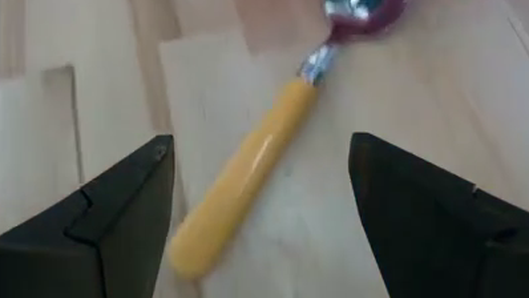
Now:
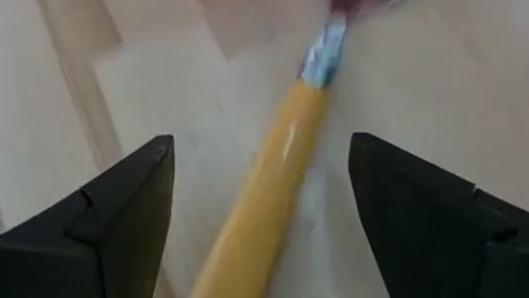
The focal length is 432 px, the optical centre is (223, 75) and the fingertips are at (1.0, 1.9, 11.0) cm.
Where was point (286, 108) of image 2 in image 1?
[285, 95]
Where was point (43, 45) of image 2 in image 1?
[126, 28]
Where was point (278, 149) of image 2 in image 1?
[275, 120]
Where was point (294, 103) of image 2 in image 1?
[291, 92]
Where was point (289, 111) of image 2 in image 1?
[286, 97]
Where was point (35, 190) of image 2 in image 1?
[106, 127]
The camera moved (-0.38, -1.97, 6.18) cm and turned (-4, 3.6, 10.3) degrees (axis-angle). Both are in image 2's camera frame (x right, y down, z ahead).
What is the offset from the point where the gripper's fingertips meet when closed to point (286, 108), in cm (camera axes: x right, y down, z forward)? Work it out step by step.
Same point in image 1: (285, 95)
Lens distortion: small
Without the rotation = (285, 95) rotated by (4, -3.6, -10.3) degrees = (258, 56)
Parallax in y = 56 - 108 = -52 px
Pixels from centre = 56 - 75 = -19 px
Depth = (focal length * move down - pixels from centre * move ahead) / parallax = (432 * (-1.97) - (-19) * 6.18) / (-52) = (-851.04 - (-117.42)) / (-52) = -733.62 / (-52) = 14.1 cm
Right of the camera = (x - centre x) * depth / focal length = (286 - 223) * 14.1 / 432 = 2.1 cm
Down from the camera = (y - centre y) * depth / focal length = (108 - 75) * 14.1 / 432 = 1.1 cm
From the fingertips = (right, down, depth) - fingertips = (2.1, 1.1, 14.1) - (1.0, 1.9, 11.0) = (1.1, -0.8, 3.1) cm
Between the fingers? no
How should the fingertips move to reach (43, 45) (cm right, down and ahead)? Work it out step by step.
Same point in image 1: (126, 28)
Lens distortion: small
Without the rotation = (126, 28) rotated by (4, -3.6, -10.3) degrees = (86, 17)
Parallax in x = 86 - 43 = 43 px
Pixels from centre = 86 - 223 = -137 px
Depth = (focal length * move right - pixels from centre * move ahead) / parallax = (432 * (-0.38) - (-137) * 6.18) / 43 = (-164.16 - (-846.66)) / 43 = 682.5 / 43 = 15.9 cm
Right of the camera = (x - centre x) * depth / focal length = (43 - 223) * 15.9 / 432 = -6.6 cm
Down from the camera = (y - centre y) * depth / focal length = (45 - 75) * 15.9 / 432 = -1.1 cm
From the fingertips = (right, down, depth) - fingertips = (-6.6, -1.1, 15.9) - (1.0, 1.9, 11.0) = (-7.6, -3.0, 4.9) cm
Between the fingers? no
